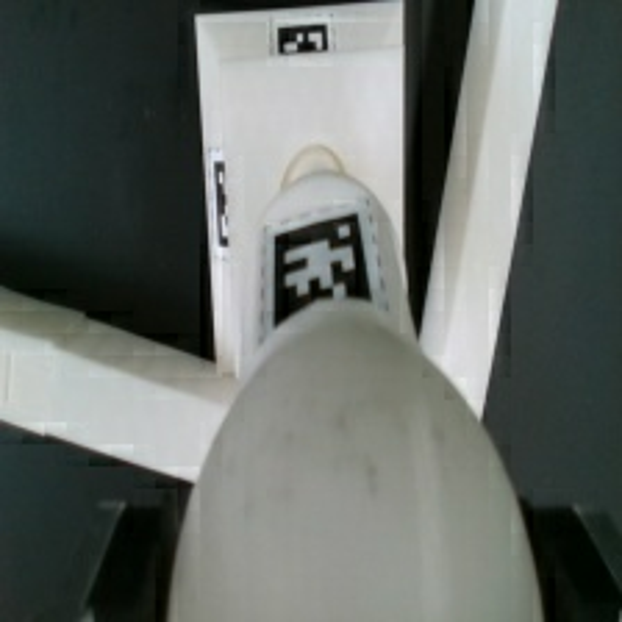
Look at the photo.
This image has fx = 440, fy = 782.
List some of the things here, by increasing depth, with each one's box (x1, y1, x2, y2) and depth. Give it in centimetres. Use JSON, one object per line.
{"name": "white plastic beam", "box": [0, 289, 236, 480], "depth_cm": 16.9}
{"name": "white plastic beam", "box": [419, 0, 558, 417], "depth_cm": 17.1}

